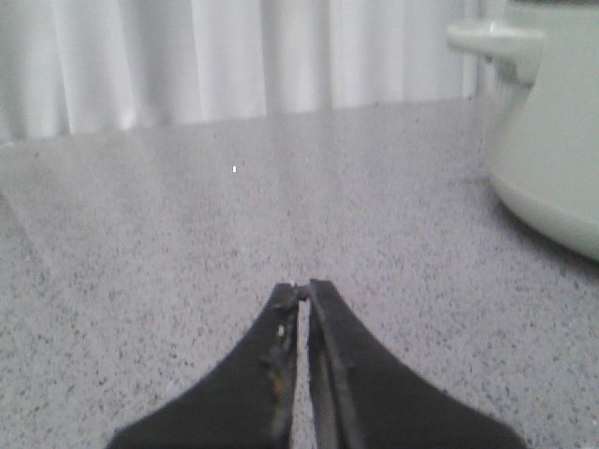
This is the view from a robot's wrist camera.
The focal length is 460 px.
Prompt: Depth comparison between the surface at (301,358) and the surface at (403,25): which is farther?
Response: The surface at (403,25).

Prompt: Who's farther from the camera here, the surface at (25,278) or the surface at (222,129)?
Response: the surface at (222,129)

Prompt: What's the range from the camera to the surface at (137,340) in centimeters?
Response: Estimated at 24.5 cm.

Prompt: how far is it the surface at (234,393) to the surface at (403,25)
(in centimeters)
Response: Close to 62.3 cm.

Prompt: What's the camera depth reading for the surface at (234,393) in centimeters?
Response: I'd estimate 6.4 cm.

